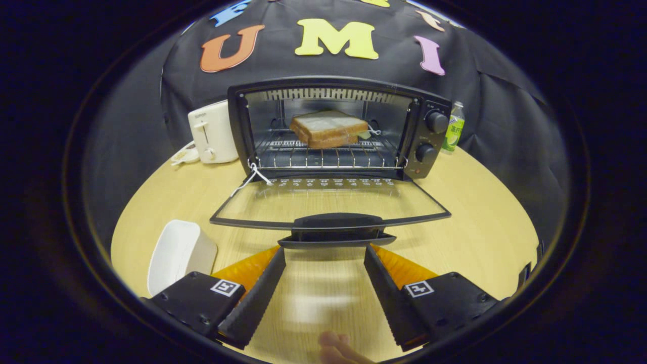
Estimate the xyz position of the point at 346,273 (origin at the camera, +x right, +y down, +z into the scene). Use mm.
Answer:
(20, 113, 153)

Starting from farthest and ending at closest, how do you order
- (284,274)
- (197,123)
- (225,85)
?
(225,85), (197,123), (284,274)

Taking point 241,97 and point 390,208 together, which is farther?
point 390,208

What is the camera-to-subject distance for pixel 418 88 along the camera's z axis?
0.526m

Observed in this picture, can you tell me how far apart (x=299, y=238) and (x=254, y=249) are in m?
0.079

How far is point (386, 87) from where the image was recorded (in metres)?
0.164

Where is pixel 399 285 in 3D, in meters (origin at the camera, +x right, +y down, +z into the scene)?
(0.043, 0.070, 0.073)

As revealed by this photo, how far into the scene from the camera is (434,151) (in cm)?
22.0

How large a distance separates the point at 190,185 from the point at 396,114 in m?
0.425

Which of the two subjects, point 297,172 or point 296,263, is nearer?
point 296,263

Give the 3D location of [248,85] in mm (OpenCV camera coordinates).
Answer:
(-101, -145, 150)

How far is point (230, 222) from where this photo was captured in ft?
0.452

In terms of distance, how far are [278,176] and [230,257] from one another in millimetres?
168

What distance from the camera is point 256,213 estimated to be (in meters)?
0.215

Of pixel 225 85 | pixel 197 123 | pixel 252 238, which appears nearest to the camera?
pixel 252 238

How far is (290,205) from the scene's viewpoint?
0.237 metres

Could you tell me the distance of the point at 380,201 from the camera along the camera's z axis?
250 millimetres

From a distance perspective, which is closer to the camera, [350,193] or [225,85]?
[350,193]

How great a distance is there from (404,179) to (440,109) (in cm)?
15.6

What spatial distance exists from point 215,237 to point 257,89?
228 mm

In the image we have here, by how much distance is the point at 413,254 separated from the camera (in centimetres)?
16.8

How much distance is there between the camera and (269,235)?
18.9 cm

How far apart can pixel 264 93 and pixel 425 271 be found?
27.5 centimetres
